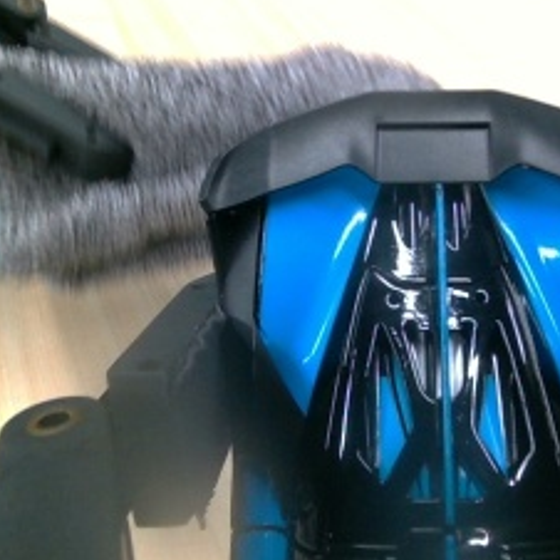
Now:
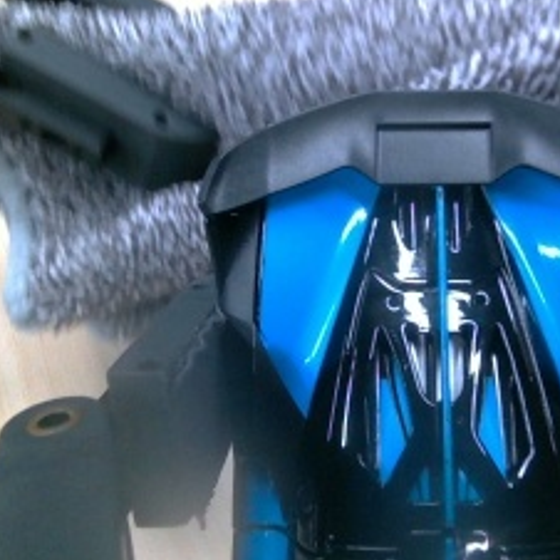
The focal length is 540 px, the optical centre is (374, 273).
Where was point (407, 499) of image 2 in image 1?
moved
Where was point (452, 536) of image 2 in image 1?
moved
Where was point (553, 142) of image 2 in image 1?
moved
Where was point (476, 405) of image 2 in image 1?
moved
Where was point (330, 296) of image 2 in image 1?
moved
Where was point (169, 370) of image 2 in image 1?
on the gripper
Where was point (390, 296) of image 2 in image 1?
moved
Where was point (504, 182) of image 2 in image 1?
moved
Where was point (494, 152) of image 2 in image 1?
moved
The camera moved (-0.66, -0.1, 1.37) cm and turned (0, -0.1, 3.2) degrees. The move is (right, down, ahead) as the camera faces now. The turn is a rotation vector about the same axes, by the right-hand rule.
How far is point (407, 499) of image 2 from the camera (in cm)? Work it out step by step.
Match in image 1: it moved, so can't triangulate
Depth by eye ~ 7.6 cm
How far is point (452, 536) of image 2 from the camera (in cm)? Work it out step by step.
Match in image 1: it moved, so can't triangulate
Depth by eye ~ 7.5 cm
